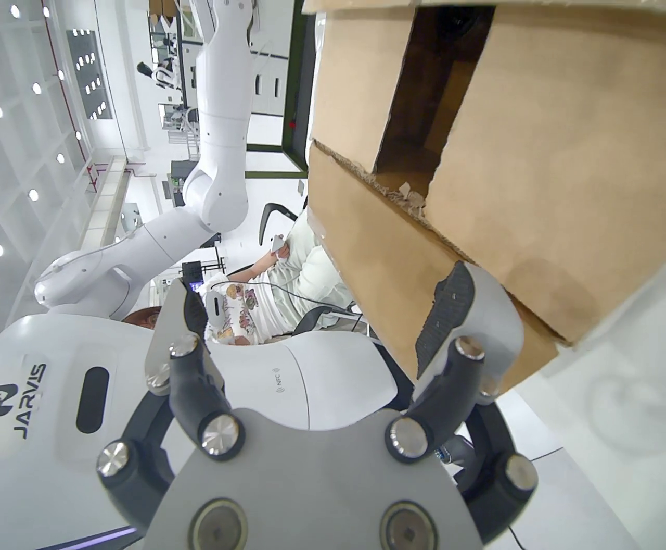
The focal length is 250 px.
Input: How far from the camera would you say point (136, 352) is? Answer in inches.
Output: 12.0
Input: For this image, determine the depth of point (428, 202). Answer in inches.
Output: 6.8
Input: Camera distance of point (253, 281)? Answer in inches.
Output: 41.1
Input: Is point (339, 396) nearer the camera than point (56, 235), or is it the reverse?
Output: point (339, 396)
